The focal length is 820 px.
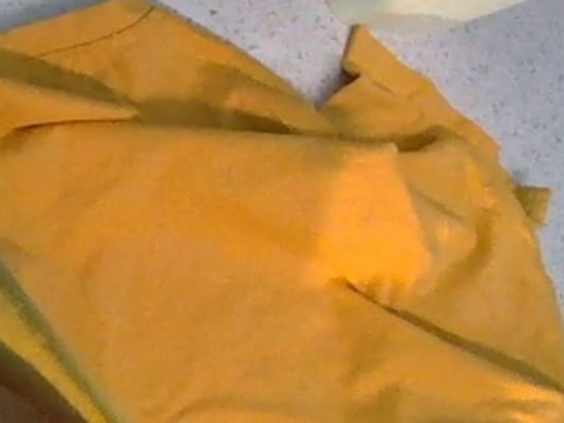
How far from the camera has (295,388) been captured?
0.42 meters

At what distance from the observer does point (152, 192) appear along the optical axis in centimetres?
37.3

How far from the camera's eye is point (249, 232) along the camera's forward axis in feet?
1.34

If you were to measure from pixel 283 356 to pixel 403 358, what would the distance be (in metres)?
0.08

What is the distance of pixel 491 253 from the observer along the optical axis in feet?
1.68

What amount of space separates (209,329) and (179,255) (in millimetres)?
39

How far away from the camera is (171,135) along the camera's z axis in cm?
37.4

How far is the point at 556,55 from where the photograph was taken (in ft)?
2.10

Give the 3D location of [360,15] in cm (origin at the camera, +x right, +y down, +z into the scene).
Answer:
(4.4, -11.4, 48.9)

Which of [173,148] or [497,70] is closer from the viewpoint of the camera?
[173,148]

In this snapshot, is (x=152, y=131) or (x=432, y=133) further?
(x=432, y=133)

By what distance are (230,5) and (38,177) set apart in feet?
0.52

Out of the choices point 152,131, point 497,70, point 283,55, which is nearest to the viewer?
point 152,131

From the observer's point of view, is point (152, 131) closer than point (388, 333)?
Yes

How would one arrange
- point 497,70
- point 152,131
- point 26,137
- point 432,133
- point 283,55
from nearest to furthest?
point 26,137 → point 152,131 → point 283,55 → point 432,133 → point 497,70

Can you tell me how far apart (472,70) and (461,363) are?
203mm

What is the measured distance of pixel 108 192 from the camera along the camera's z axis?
359mm

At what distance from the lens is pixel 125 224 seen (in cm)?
36.6

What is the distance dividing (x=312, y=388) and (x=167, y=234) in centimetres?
11.6

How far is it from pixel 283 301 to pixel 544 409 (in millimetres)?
178

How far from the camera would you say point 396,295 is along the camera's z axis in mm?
464

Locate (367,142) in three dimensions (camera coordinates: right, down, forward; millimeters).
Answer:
(42, -36, 434)

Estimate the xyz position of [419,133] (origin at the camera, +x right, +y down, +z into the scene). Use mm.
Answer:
(80, -46, 505)
